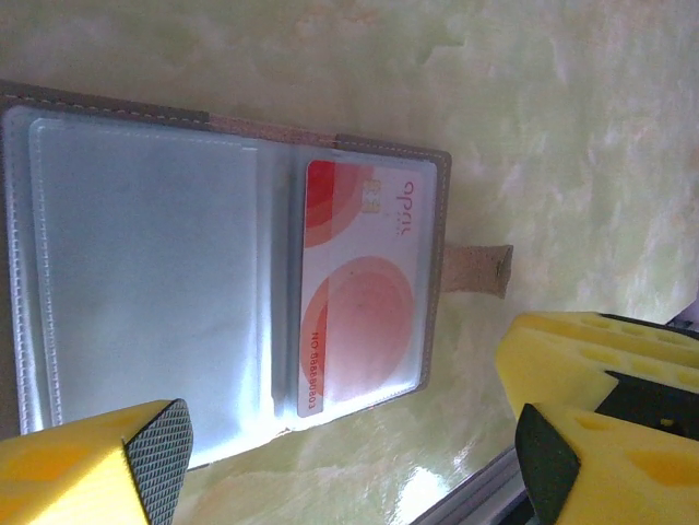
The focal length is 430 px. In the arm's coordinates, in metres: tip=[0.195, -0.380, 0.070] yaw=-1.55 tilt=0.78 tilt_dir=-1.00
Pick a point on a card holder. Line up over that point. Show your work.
Card holder: at (241, 268)
Going straight down, the gripper lands at: (257, 343)
Offset right in the picture ≈ -0.004 m
Offset up in the picture ≈ 0.024 m
Picture right, in the arm's axes = (cos(yaw), sin(yaw)) = (cos(-1.55), sin(-1.55)) = (0.021, -1.000)
Picture up, in the arm's axes = (-sin(yaw), cos(yaw)) = (1.000, 0.021)
Move = offset right · picture right + offset up · picture up = -0.004 · (0.021, -1.000) + 0.024 · (1.000, 0.021) = (0.024, 0.005) m
Goal = tip + move = (0.195, -0.380) + (0.024, 0.005) = (0.219, -0.375) m
Length of the move = √(0.024² + 0.005²) = 0.025 m
Lined up to begin with (within 0.02 m)? 0.025 ≥ 0.02, so no
